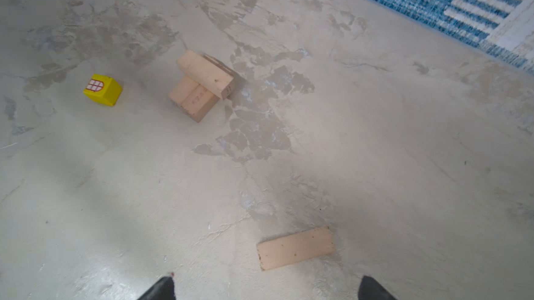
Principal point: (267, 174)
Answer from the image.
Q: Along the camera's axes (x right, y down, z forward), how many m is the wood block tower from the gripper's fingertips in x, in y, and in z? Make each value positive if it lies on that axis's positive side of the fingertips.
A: (-0.079, -0.156, 0.162)
